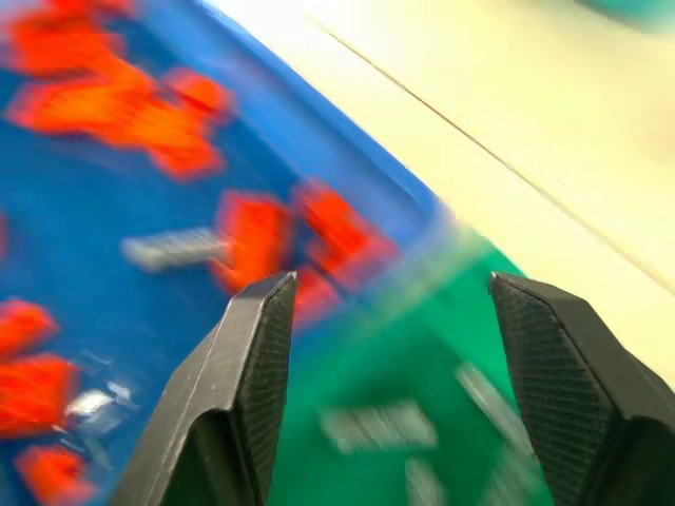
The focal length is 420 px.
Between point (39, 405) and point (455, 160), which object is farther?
point (455, 160)

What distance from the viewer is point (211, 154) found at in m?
0.227

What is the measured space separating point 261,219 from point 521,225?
14.5cm

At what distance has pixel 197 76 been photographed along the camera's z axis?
253mm

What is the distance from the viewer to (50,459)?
15.3 cm

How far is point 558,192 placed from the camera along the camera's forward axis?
0.251 m

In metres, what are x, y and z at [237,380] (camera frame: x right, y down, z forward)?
(-0.014, 0.019, 0.062)

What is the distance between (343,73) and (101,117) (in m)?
0.154

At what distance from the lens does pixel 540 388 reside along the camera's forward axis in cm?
7.8

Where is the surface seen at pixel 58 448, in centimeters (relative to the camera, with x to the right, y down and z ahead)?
(-10.4, 7.5, 15.6)

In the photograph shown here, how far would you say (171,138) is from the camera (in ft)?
0.760

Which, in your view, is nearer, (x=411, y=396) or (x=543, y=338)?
(x=543, y=338)

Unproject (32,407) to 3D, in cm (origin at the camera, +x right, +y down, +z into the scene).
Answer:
(-11.8, 6.1, 16.1)

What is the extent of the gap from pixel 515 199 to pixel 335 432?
0.171 meters

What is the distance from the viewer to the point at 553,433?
0.073m

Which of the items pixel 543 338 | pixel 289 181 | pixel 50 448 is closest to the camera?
pixel 543 338

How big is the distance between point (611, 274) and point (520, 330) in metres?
0.178

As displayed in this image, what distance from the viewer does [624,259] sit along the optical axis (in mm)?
233

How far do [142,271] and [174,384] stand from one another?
146 mm

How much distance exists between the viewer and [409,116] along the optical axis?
0.885 ft

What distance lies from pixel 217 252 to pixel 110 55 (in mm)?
161

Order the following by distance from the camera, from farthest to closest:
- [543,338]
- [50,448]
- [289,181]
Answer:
[289,181] > [50,448] > [543,338]

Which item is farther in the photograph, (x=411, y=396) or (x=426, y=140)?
(x=426, y=140)
